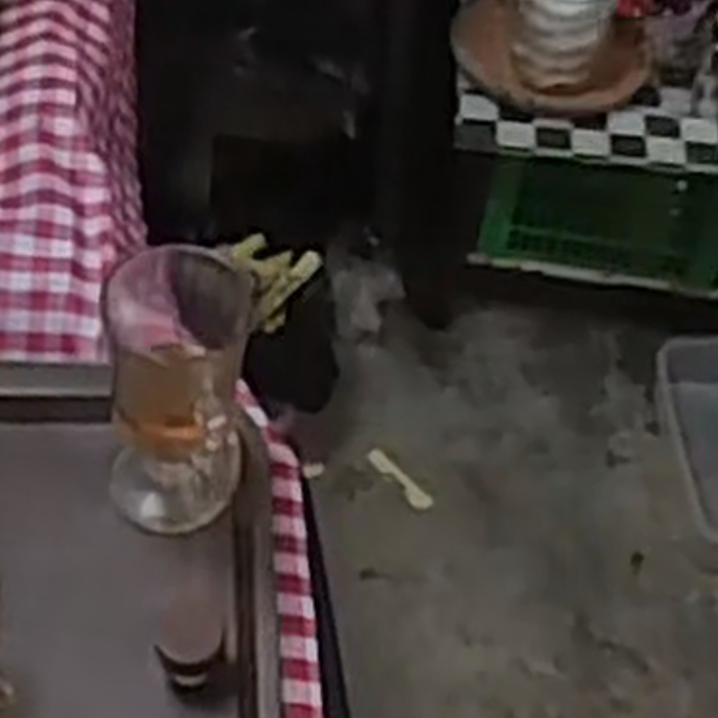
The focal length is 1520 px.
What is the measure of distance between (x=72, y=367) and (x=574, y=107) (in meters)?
0.824

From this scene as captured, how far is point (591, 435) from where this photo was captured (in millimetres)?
1775

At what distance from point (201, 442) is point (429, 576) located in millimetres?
917

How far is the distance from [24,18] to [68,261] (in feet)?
0.690

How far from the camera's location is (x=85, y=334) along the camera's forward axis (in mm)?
864

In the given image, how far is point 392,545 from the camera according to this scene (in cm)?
163.3

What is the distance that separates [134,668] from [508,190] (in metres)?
1.028

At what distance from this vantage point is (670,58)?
1.552 meters

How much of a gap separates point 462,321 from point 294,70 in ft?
1.636

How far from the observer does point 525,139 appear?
1503 millimetres

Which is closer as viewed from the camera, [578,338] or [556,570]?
[556,570]

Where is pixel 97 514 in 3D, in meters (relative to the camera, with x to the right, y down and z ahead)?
(-0.137, 0.081, 0.804)

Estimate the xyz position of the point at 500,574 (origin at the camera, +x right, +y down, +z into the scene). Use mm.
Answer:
(147, 222, 1643)

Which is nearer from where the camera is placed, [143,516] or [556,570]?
[143,516]

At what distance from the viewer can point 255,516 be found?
2.677 feet

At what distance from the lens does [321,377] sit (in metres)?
1.631

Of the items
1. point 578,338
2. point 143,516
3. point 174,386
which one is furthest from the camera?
point 578,338

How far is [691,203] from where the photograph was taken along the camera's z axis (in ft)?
5.514

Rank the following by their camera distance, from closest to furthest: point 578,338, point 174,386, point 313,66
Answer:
point 174,386 < point 313,66 < point 578,338

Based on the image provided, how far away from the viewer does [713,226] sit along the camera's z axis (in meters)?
1.705

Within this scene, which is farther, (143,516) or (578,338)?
(578,338)

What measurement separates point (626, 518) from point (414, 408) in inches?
10.19

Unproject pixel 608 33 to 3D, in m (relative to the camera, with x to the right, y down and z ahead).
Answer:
(0.250, -0.324, 1.509)
